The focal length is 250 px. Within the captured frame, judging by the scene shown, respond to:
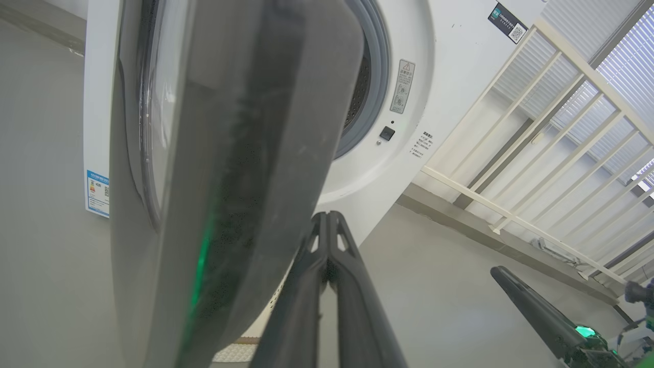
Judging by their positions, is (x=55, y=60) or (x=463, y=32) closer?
(x=463, y=32)

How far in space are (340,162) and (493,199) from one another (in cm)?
135.3

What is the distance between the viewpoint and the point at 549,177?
129.8 centimetres

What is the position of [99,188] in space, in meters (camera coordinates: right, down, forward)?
(-0.455, 0.018, 0.488)

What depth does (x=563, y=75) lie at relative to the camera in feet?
3.343

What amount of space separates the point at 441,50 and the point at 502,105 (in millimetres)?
1057

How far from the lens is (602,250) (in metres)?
1.569

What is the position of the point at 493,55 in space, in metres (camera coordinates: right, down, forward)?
(0.252, -0.186, 0.366)

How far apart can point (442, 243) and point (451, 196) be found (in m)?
0.436

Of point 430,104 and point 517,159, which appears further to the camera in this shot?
point 517,159

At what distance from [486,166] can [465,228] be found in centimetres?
36.0

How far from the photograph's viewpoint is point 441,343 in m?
0.707

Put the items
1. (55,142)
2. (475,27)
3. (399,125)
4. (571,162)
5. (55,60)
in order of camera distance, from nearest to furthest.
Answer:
(475,27), (399,125), (55,142), (55,60), (571,162)

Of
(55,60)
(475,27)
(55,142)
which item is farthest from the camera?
(55,60)

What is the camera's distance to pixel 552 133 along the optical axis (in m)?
1.187

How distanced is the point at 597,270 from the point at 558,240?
492 mm

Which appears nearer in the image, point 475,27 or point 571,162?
point 475,27

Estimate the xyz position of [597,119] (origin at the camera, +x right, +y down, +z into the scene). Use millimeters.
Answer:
(1279, -286, 1114)

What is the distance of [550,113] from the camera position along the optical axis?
3.637 ft

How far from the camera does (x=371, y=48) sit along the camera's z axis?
373 millimetres

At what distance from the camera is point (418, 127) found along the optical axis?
16.63 inches

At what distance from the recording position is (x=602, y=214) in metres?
1.422

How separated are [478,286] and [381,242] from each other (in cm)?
47.3
